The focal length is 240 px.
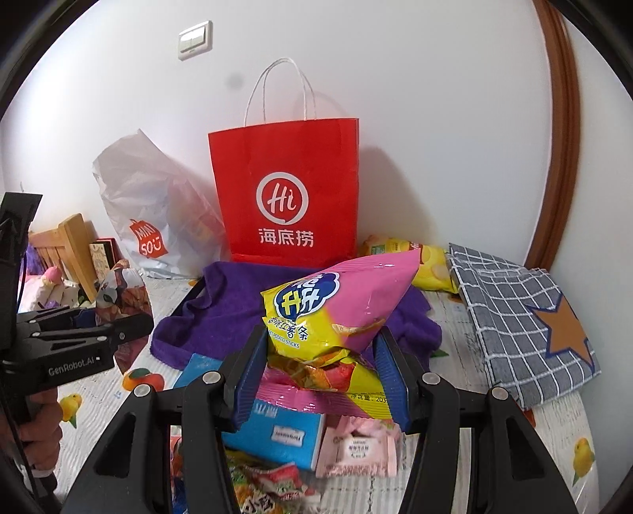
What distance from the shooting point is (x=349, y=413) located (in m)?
0.11

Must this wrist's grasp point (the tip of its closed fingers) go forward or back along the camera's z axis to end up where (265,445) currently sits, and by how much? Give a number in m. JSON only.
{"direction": "forward", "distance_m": 0.028}

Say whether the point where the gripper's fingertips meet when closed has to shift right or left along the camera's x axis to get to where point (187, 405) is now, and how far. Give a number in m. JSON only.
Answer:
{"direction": "left", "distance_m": 0.041}

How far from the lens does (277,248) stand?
0.40 m

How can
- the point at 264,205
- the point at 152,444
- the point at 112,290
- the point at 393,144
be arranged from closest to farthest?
the point at 152,444 < the point at 112,290 < the point at 264,205 < the point at 393,144

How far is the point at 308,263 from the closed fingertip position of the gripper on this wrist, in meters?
0.28

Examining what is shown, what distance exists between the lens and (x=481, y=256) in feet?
1.44

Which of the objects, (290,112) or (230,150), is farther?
(290,112)

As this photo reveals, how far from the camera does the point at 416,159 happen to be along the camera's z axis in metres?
0.40

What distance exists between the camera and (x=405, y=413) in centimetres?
6.4

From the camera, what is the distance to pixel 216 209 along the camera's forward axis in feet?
1.55

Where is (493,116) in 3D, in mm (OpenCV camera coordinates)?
(334, -297, 315)

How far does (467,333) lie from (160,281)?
23.10 inches

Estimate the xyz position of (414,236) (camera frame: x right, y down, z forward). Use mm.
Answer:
(194, -69, 479)

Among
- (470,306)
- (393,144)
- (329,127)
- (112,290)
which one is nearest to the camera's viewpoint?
(112,290)

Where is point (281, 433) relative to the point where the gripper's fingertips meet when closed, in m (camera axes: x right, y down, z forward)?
(-0.034, 0.099, 0.036)

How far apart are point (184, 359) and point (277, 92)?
18.32 inches

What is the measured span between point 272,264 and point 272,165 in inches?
6.70

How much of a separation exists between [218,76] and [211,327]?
0.48m

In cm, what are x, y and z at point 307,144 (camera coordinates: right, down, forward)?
(-1.8, -16.7, 29.7)

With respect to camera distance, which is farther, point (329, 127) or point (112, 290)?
point (329, 127)

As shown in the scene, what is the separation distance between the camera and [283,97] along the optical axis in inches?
14.45

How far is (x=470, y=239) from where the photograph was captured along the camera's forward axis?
46.1 cm

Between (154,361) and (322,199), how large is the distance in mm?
347

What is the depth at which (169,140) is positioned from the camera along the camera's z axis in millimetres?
427

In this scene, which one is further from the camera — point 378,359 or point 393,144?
point 393,144

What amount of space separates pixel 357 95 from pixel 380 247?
285 millimetres
